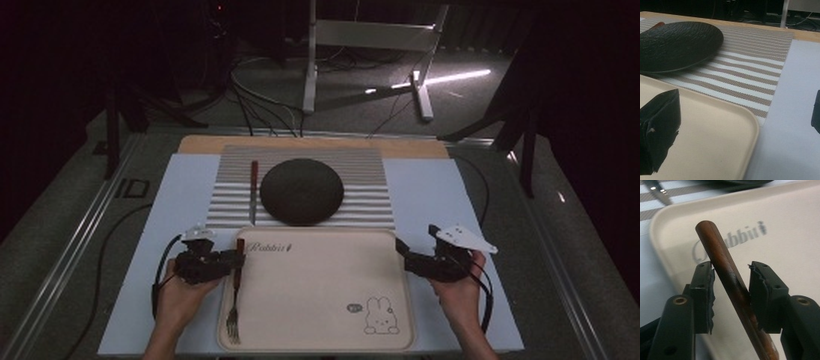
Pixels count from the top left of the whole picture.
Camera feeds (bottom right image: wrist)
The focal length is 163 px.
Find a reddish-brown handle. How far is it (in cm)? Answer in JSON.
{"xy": [726, 273], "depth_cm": 9.7}
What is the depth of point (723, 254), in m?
0.10
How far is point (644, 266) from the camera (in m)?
0.13
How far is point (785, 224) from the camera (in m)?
0.21
